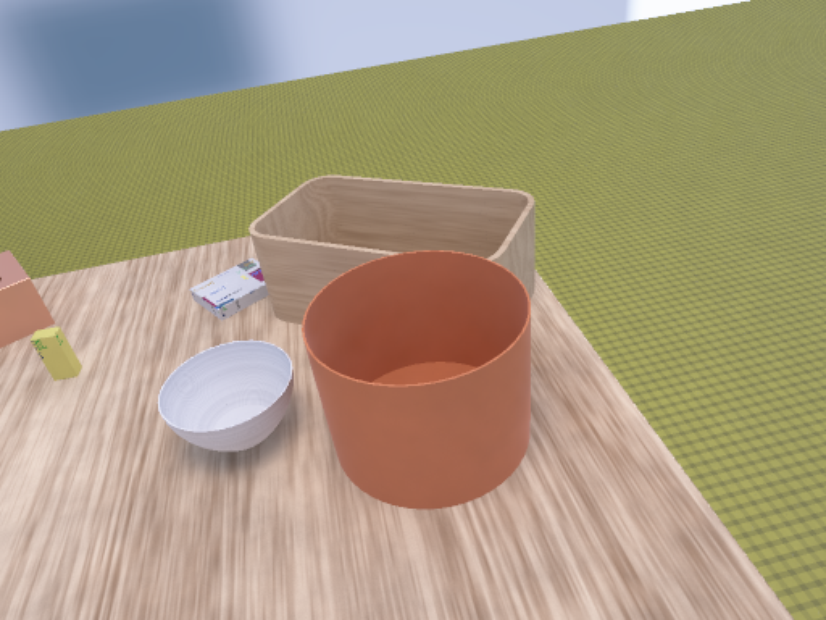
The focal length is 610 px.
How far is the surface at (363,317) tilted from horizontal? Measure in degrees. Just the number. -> 90
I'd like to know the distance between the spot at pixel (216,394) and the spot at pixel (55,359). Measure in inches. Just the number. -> 8
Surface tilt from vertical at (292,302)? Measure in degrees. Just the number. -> 0
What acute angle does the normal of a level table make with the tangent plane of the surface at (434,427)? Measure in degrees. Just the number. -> 0
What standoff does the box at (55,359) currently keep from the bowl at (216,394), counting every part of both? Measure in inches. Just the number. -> 7
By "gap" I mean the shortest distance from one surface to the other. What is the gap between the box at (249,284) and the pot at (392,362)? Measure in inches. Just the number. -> 9
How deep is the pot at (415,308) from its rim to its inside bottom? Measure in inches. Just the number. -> 5
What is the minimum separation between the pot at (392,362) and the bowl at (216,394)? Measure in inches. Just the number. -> 1
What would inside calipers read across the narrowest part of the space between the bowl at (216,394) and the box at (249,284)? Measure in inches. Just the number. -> 5
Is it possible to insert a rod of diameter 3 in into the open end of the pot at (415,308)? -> Yes.
